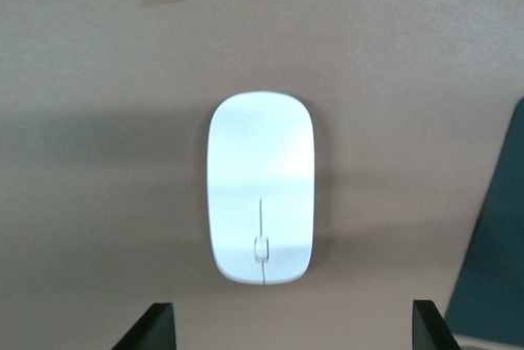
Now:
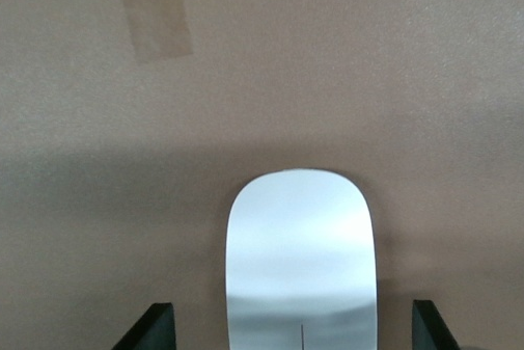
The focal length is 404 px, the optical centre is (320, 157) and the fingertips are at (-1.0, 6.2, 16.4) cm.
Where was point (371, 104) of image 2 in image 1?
[319, 46]
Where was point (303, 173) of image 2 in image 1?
[266, 96]
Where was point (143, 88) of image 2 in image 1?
[147, 25]
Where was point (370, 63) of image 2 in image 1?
[320, 15]
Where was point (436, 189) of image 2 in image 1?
[364, 112]
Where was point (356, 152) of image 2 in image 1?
[306, 81]
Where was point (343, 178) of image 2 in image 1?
[296, 100]
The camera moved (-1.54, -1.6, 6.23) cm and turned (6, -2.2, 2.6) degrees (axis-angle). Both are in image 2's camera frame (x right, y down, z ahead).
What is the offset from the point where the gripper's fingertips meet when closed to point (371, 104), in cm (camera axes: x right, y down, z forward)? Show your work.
Same point in image 1: (319, 46)
Lens distortion: small
Without the rotation = (319, 46) rotated by (-6, 2.2, -2.6) degrees = (330, 90)
Disparity in x = 330 − 371 = -41 px
Pixels from centre = 330 − 320 = 10 px
Depth = (focal length × move right − pixels from centre × move ahead) ÷ disparity = (404 × (-1.54) − 10 × 6.23) ÷ (-41) = (-622.16 − 62.3) ÷ (-41) = -684.46 ÷ (-41) = 16.7 cm
Right of the camera = (x − centre x) × depth ÷ focal length = (371 − 320) × 16.7 ÷ 404 = 2.1 cm
Down from the camera = (y − centre y) × depth ÷ focal length = (104 − 157) × 16.7 ÷ 404 = -2.2 cm
Offset = (right, down, depth) − fingertips = (2.1, -2.2, 16.7) − (-1.0, 6.2, 16.4) = (3.1, -8.4, 0.3) cm
Between the fingers? no
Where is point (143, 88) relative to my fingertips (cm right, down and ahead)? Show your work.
Same point in image 1: (147, 25)
Lens distortion: small
Without the rotation = (147, 25) rotated by (-6, 2.2, -2.6) degrees = (165, 79)
Disparity in x = 165 − 143 = 22 px
Pixels from centre = 165 − 320 = -155 px
Depth = (focal length × move right − pixels from centre × move ahead) ÷ disparity = (404 × (-1.54) − (-155) × 6.23) ÷ 22 = (-622.16 − (-965.65)) ÷ 22 = 343.49 ÷ 22 = 15.6 cm
Right of the camera = (x − centre x) × depth ÷ focal length = (143 − 320) × 15.6 ÷ 404 = -6.8 cm
Down from the camera = (y − centre y) × depth ÷ focal length = (88 − 157) × 15.6 ÷ 404 = -2.7 cm
Offset = (right, down, depth) − fingertips = (-6.8, -2.7, 15.6) − (-1.0, 6.2, 16.4) = (-5.8, -8.9, -0.8) cm
Between the fingers? no
